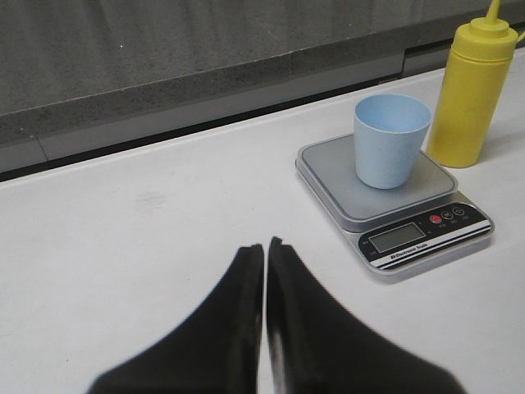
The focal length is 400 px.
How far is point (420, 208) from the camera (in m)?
0.434
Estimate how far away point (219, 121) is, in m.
0.643
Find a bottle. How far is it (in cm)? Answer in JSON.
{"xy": [472, 90], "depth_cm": 44.1}
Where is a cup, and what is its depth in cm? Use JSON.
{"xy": [390, 139], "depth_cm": 38.7}
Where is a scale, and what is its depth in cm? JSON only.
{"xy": [394, 198], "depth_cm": 43.5}
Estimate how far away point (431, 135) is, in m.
0.523
